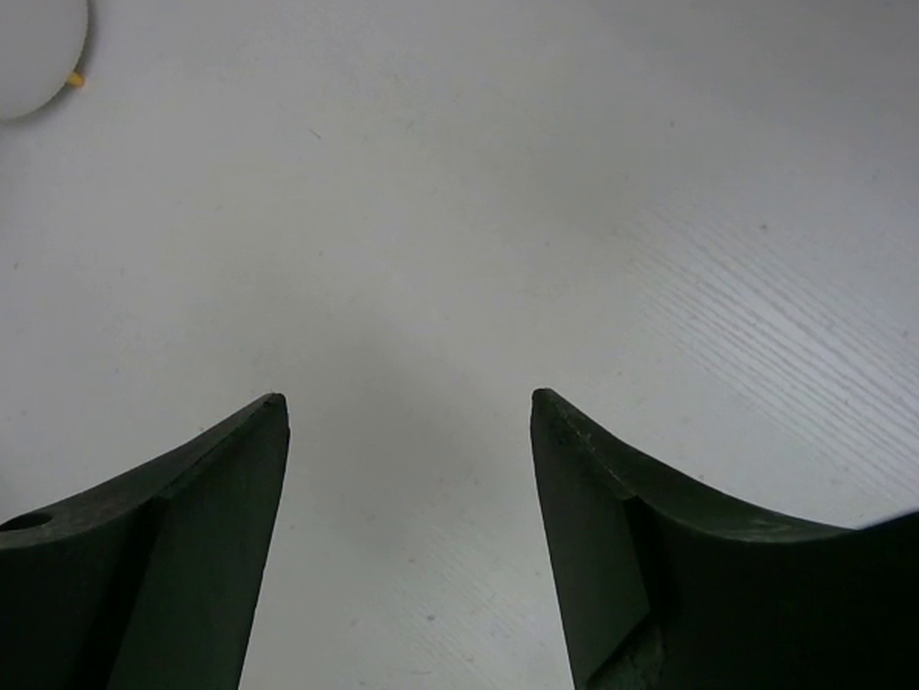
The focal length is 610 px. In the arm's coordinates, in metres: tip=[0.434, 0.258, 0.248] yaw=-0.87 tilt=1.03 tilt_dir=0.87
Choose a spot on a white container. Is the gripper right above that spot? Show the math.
White container: pixel (13, 13)
Going straight down, the gripper lands at: (524, 403)
Gap right in the image: about -0.317 m
Gap up in the image: about 0.260 m
Image right, in the arm's axes = (cos(yaw), sin(yaw)) = (cos(-0.87), sin(-0.87)) = (0.645, -0.764)
Image up, in the arm's axes = (-sin(yaw), cos(yaw)) = (0.764, 0.645)
Move = gap right * image right + gap up * image up = -0.317 * (0.645, -0.764) + 0.260 * (0.764, 0.645) = (-0.006, 0.410) m
New position = tip + move = (0.434, 0.258) + (-0.006, 0.410) = (0.428, 0.668) m
Distance to move = sqrt((-0.006)^2 + 0.410^2) = 0.410 m
Lined up (within 0.02 m)? 0.410 >= 0.02, so no
